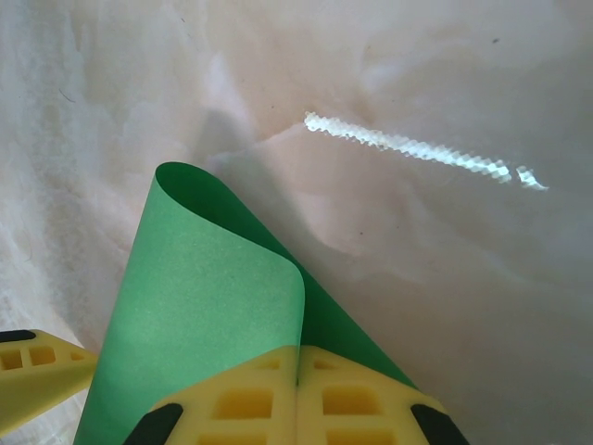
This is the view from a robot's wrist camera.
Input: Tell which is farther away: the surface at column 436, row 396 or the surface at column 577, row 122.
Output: surface at column 436, row 396
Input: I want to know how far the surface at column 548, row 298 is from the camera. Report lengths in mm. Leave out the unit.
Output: 63
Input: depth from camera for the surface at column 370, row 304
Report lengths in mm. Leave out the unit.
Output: 85
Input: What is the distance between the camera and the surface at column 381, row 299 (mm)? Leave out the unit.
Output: 83
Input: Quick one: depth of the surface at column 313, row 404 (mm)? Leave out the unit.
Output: 63
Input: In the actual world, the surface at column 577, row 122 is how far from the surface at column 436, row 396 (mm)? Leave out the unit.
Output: 60
